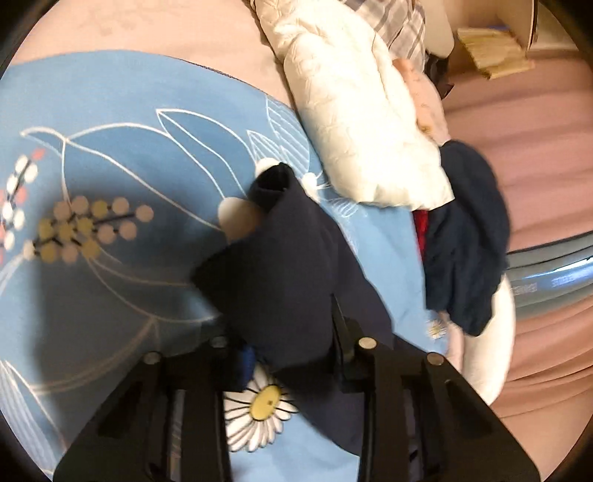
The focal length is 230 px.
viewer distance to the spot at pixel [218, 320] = 4 in
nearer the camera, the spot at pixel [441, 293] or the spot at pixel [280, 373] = The spot at pixel [280, 373]
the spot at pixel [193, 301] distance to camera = 3 in
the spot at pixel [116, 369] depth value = 2 in
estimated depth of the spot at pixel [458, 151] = 11 in
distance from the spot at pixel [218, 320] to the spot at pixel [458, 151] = 16 in
